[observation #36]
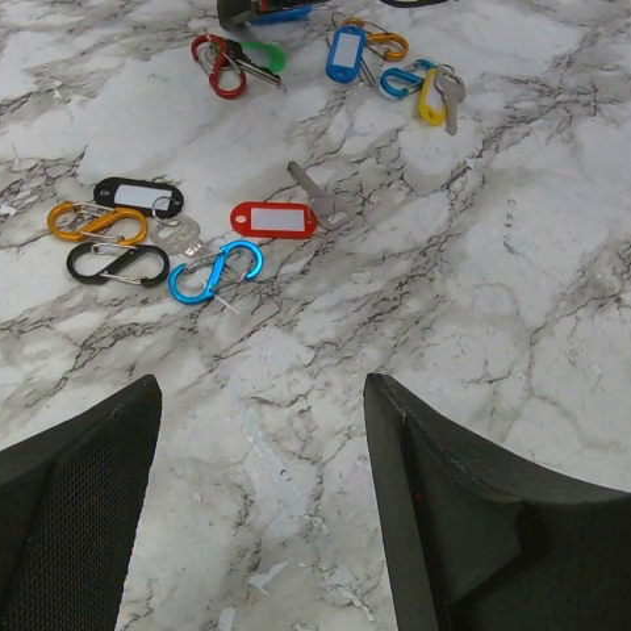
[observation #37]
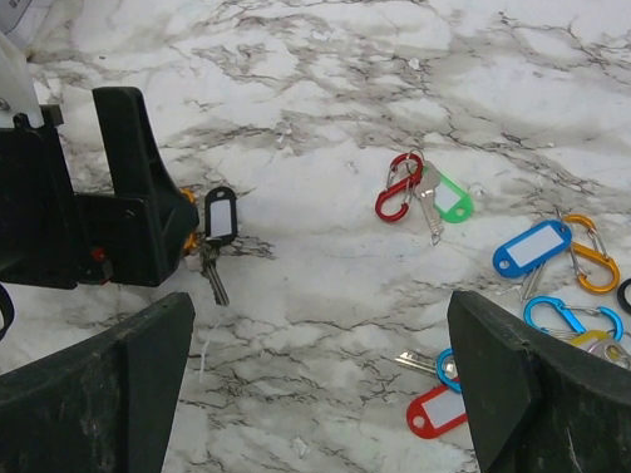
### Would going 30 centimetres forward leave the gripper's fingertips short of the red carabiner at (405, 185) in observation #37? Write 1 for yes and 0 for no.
0

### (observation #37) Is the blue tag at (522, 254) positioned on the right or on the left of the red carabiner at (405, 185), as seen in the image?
Right

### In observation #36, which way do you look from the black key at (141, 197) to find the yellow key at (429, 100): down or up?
Up

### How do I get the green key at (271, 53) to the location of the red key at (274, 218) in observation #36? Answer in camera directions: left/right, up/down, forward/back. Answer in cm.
Right 0.3 centimetres, down 12.4 centimetres, back 5.7 centimetres

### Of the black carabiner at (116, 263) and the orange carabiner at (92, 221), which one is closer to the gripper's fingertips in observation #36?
The black carabiner

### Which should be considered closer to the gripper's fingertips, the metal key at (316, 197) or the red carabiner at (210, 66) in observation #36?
The metal key

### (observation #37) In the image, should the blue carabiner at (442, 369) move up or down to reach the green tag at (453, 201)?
Up

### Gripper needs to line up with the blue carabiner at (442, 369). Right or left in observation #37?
Right

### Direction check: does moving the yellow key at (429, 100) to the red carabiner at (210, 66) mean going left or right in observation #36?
Left

